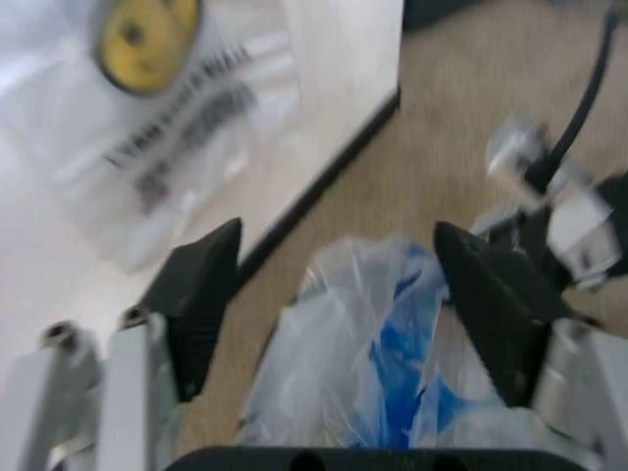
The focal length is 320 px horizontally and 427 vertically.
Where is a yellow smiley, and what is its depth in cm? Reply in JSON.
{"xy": [147, 34], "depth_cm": 32.4}
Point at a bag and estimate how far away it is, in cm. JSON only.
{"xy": [138, 102], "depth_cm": 34.1}
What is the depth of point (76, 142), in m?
0.32
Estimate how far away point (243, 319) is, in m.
0.64
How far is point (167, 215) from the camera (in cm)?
42.5
